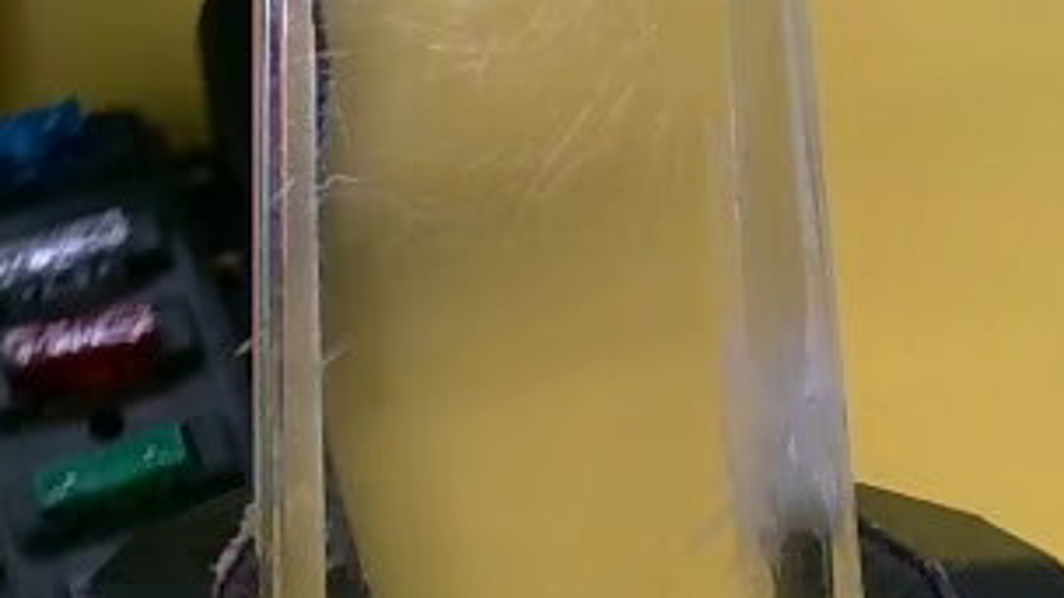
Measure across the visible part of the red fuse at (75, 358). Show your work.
Actual size ≈ 2.0 cm
Opposite edges: (8, 374), (161, 339)
Size in the image = √((161 - 8)² + (374 - 339)²) = 157 px
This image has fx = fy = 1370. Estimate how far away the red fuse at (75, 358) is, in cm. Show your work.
Distance from the camera = focal length × actual size / size in the image = 1370 × 2.0 / 157 = 17.5 cm
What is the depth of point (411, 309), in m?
0.10
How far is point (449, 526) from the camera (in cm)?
9.5
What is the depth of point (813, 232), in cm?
9.6
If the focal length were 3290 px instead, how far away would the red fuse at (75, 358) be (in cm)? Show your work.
Distance from the camera = focal length × actual size / size in the image = 3290 × 2.0 / 157 = 41.9 cm
